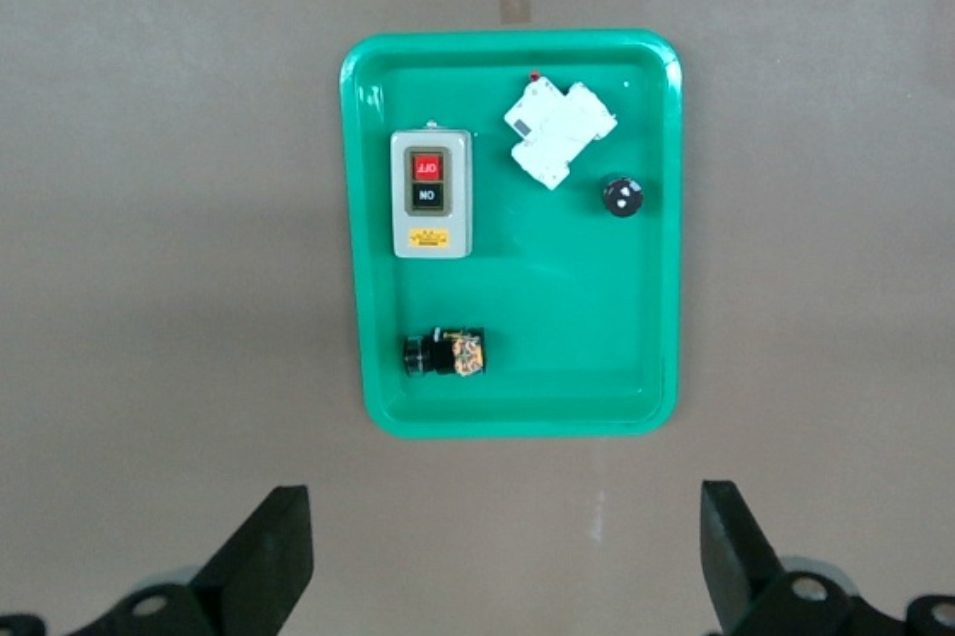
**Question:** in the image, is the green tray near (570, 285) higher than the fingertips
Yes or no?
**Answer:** Yes.

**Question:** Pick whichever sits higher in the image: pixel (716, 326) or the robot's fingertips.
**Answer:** Pixel (716, 326).

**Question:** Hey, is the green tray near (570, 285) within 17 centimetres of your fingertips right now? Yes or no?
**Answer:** No.

